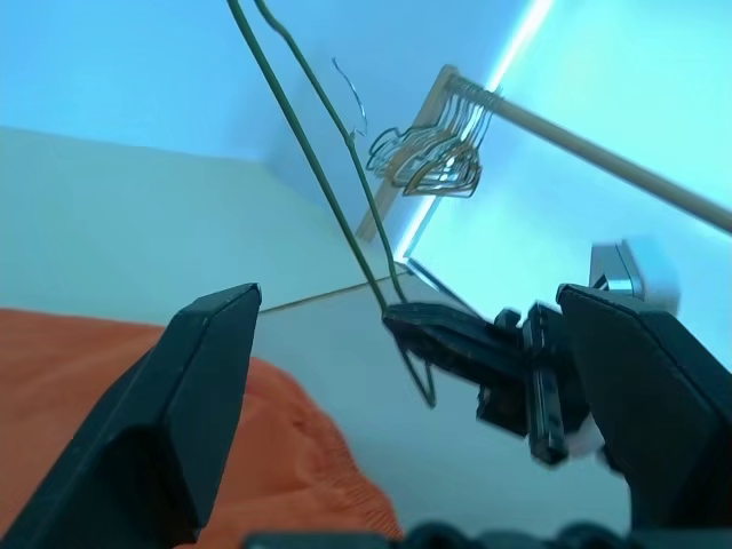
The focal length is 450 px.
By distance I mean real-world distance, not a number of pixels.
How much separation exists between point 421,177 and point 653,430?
64.1 centimetres

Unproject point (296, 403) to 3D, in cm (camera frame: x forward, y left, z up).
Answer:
(30.8, 4.7, -8.7)

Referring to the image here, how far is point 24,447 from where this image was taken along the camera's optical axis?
0.659 ft

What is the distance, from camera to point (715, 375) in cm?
6.4

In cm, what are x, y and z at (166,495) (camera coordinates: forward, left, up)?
(6.7, 3.0, -3.3)

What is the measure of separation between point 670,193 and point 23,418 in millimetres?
758

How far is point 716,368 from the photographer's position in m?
0.065

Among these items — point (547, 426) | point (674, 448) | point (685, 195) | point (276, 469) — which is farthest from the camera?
point (685, 195)

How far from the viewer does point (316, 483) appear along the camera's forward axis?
0.271 meters

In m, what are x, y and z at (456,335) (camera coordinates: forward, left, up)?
(0.226, -0.046, -0.030)

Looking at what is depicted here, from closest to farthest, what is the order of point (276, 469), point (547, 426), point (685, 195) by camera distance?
point (547, 426), point (276, 469), point (685, 195)

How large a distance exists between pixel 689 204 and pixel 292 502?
0.661m

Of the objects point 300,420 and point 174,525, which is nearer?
point 174,525

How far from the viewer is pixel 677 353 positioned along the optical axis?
0.068 m

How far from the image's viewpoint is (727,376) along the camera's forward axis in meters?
0.064

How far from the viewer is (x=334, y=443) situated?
0.308 metres

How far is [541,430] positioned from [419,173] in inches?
21.32

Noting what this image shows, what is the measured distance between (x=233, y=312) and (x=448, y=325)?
0.517 feet

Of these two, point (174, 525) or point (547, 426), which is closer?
point (174, 525)

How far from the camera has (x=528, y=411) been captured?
20.5 centimetres

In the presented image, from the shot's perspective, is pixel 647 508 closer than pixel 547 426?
Yes

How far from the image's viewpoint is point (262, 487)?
0.807ft

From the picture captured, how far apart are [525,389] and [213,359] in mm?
176
